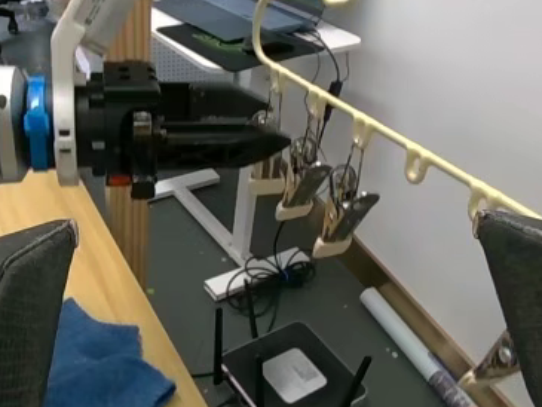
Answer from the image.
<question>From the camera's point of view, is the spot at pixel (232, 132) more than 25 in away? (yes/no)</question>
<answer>No.</answer>
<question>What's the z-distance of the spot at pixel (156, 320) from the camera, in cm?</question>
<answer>~49.8 cm.</answer>
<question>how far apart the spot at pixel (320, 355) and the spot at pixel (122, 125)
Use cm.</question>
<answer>~98.8 cm.</answer>
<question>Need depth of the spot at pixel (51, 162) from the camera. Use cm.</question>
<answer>~27.9 cm.</answer>
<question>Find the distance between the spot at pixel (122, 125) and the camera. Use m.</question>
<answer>~0.274 m.</answer>
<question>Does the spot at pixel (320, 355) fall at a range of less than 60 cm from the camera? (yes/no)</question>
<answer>No.</answer>
